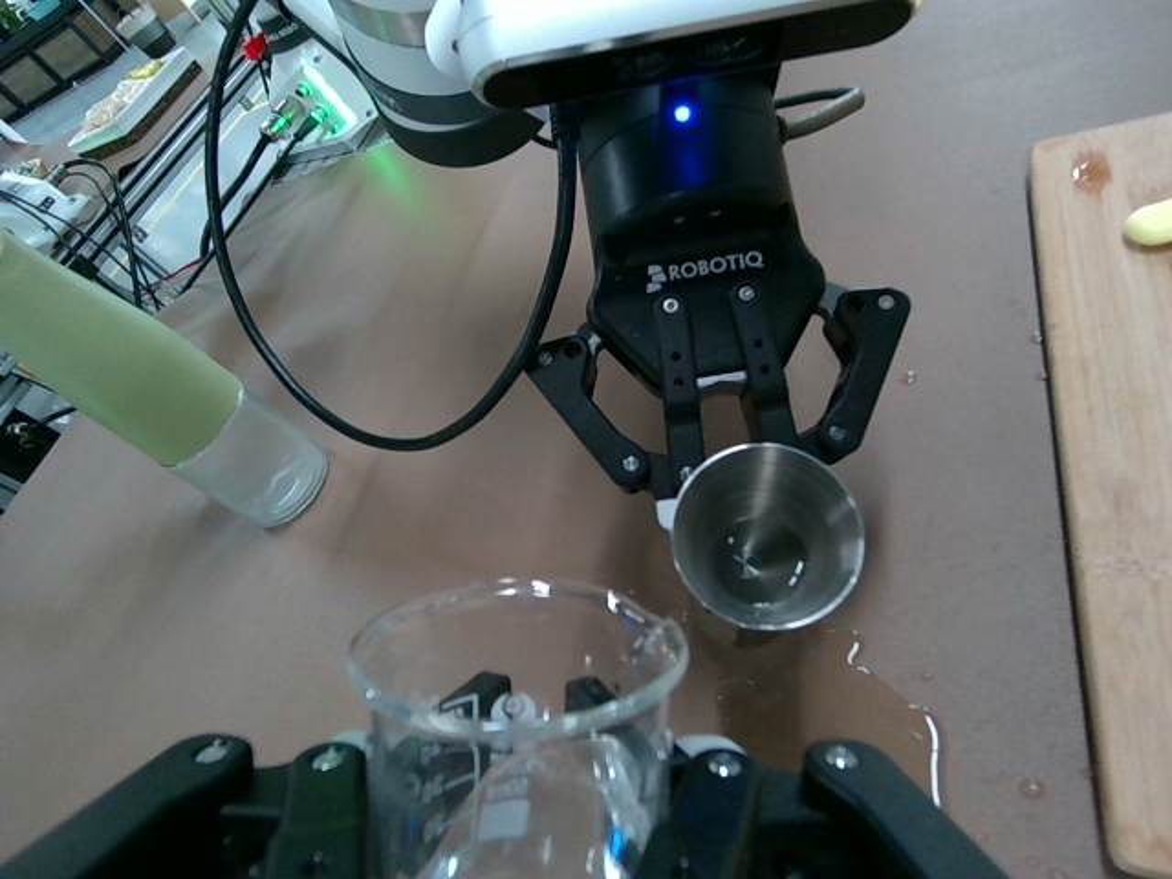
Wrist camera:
Using pixel coordinates with the origin at the top-left corner, does the silver jigger near (x=766, y=526) have a smaller x value than the cup near (x=473, y=746)?
=> no
With view-space z negative in front of the camera, would the cup near (x=473, y=746) or the silver jigger near (x=766, y=526) have a z of smaller magnitude? Answer the cup near (x=473, y=746) or the silver jigger near (x=766, y=526).
=> the cup
Would the silver jigger near (x=766, y=526) have to shift left in the image to move horizontally toward the cup near (x=473, y=746)?
=> yes
Would `dist(the cup near (x=473, y=746)) < dist(the silver jigger near (x=766, y=526))` evaluate to true, with dist measured from the camera?
=> yes
